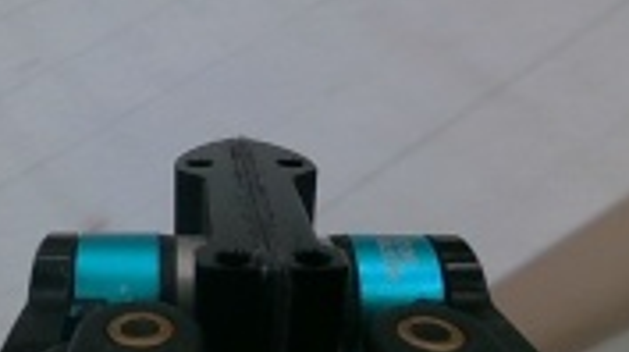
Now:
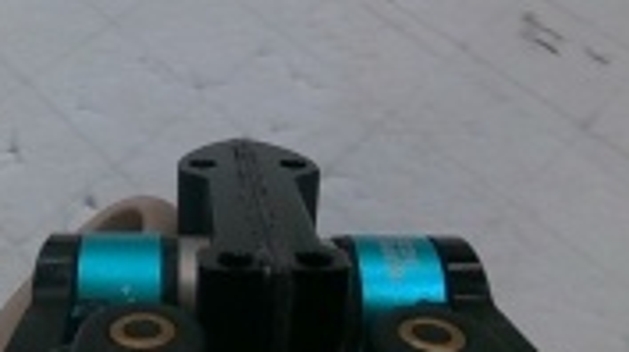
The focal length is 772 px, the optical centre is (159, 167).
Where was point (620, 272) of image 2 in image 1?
out of view
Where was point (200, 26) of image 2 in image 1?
out of view
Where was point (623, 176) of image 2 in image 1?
out of view
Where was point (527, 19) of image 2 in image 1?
out of view
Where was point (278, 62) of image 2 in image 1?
out of view
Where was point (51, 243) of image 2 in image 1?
on the gripper
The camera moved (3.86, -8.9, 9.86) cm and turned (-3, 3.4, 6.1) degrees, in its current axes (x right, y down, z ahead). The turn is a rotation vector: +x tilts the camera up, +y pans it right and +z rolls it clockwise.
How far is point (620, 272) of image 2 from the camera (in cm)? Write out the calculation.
Same point in image 1: out of view, so can't triangulate
Depth by eye ≈ 10.9 cm
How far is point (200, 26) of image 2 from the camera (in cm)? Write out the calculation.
Same point in image 1: out of view, so can't triangulate
Depth by eye ≈ 13.6 cm
